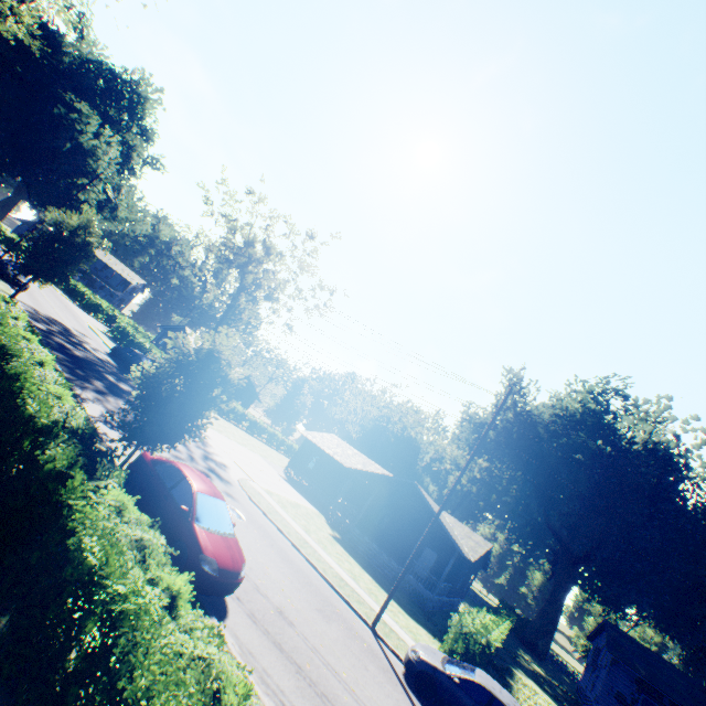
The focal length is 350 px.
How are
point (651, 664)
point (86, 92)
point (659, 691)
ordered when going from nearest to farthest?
point (659, 691) < point (651, 664) < point (86, 92)

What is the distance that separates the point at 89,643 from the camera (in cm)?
403

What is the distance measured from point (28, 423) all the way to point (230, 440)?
1070 inches

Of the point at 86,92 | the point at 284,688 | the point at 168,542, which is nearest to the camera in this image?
the point at 284,688

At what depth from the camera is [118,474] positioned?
257 inches

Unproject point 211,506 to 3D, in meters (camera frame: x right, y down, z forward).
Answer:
(-3.87, 4.20, 9.64)

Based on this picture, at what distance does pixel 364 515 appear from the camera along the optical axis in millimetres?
33469

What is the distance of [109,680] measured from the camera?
3.64 metres

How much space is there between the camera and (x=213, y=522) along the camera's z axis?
9367 mm

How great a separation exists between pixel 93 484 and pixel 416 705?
38.4 feet

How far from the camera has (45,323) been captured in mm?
24219

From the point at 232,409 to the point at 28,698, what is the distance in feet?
152

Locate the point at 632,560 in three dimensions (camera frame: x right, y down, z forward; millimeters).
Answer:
(31638, 23526, 39938)

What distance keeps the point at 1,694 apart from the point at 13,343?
28.7 feet

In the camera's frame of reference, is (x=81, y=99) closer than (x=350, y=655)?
No

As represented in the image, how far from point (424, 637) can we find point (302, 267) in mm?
32580

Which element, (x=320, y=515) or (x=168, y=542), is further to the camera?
(x=320, y=515)

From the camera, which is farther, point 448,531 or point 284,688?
point 448,531

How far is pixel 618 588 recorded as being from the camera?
3984cm

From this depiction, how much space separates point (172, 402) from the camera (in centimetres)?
1053

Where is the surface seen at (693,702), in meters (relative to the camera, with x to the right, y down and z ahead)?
(23.45, 24.06, 24.33)

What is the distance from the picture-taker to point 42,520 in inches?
230

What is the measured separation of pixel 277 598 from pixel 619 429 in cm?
4614
